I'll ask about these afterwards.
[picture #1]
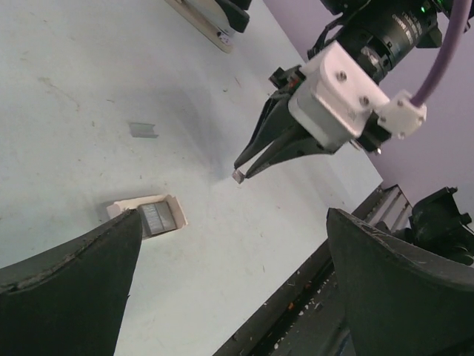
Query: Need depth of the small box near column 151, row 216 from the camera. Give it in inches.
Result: 10.6
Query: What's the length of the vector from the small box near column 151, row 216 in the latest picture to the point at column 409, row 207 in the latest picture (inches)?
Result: 25.5
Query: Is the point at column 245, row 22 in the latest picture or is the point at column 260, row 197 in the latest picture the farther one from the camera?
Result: point at column 245, row 22 in the latest picture
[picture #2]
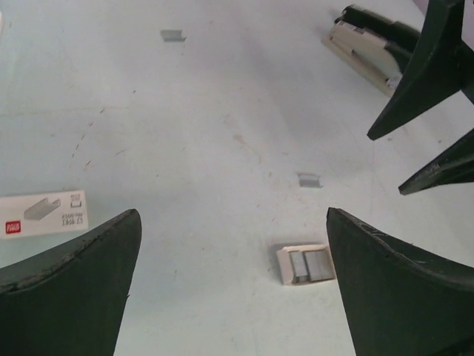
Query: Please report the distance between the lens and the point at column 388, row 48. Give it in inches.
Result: 18.4
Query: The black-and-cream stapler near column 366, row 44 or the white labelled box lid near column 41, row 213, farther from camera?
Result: black-and-cream stapler
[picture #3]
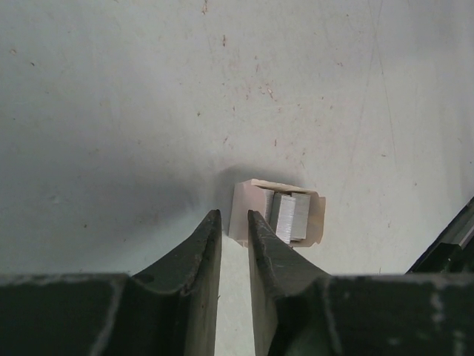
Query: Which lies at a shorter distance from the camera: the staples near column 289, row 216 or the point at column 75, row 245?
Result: point at column 75, row 245
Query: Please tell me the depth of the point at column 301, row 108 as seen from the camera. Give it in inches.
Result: 7.9
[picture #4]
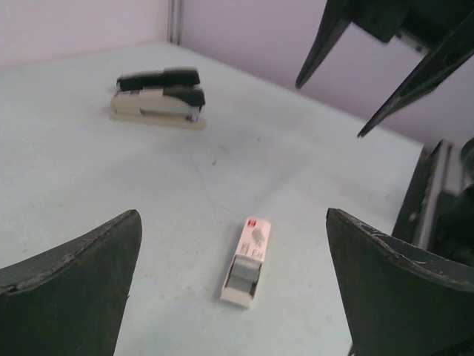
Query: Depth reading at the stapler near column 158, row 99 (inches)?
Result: 19.6
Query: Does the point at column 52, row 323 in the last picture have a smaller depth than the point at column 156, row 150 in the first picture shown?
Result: yep
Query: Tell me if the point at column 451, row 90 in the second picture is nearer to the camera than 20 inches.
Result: yep
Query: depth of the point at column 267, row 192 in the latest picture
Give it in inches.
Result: 16.9
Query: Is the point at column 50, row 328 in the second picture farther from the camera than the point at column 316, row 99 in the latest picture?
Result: nope
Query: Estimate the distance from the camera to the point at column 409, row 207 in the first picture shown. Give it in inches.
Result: 28.4
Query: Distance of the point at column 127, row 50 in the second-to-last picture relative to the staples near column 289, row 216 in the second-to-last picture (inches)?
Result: 4.6
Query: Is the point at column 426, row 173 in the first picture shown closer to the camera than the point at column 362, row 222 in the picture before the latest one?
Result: nope
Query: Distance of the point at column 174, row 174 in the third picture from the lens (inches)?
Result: 5.9
